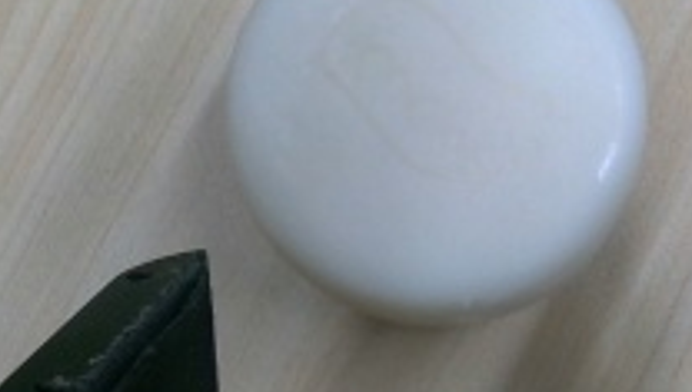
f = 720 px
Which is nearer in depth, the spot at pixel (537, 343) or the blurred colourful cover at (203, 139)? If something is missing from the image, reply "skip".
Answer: skip
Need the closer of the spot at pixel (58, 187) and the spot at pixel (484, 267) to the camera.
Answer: the spot at pixel (484, 267)
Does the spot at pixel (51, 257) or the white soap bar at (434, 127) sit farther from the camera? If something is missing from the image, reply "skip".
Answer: the spot at pixel (51, 257)
